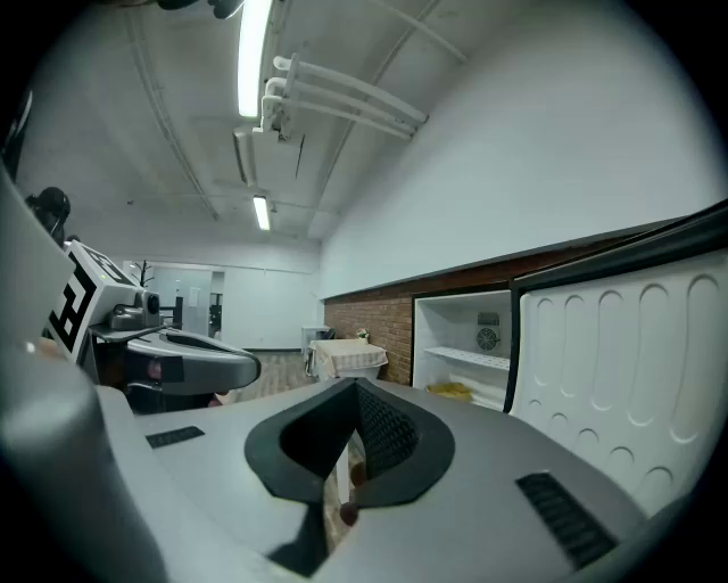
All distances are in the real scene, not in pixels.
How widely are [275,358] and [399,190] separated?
385.1 centimetres

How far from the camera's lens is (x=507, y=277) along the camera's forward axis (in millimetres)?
746

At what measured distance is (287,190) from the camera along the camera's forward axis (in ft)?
7.164

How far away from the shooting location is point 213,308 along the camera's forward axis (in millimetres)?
3521

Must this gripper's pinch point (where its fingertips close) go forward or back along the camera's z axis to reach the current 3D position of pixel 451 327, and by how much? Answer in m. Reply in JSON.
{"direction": "forward", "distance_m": 0.606}

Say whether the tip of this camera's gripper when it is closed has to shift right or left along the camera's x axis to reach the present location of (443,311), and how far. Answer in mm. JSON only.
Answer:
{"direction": "right", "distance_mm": 358}

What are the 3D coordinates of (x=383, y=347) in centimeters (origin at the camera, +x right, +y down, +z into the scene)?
(23.6, 59.0, 179.3)

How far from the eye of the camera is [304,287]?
4.304 metres

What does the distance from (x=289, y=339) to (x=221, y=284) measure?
2277 mm

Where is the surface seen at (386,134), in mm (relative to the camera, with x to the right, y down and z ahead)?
(289, -1887, 1614)

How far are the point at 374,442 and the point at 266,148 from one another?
2399 millimetres

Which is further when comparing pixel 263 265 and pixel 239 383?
pixel 263 265

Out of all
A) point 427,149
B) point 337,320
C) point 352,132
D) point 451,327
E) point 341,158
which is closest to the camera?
point 451,327

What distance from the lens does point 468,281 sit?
0.980 m

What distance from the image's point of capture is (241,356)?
0.121 metres

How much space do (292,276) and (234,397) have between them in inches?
122.80

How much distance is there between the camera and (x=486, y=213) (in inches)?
29.35

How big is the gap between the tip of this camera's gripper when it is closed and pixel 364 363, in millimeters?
1607

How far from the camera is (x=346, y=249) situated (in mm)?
2669

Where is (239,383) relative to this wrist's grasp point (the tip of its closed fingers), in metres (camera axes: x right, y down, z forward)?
(-0.091, 0.019, 0.005)

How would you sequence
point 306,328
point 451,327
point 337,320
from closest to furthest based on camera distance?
point 451,327 → point 337,320 → point 306,328

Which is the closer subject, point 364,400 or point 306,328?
point 364,400

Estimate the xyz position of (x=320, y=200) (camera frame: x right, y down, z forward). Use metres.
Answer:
(-0.771, -1.704, 2.910)

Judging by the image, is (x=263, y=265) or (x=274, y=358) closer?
(x=274, y=358)

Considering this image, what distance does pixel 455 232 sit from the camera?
0.935 meters

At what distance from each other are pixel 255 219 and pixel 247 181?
2.071 meters

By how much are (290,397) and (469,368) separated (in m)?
0.762
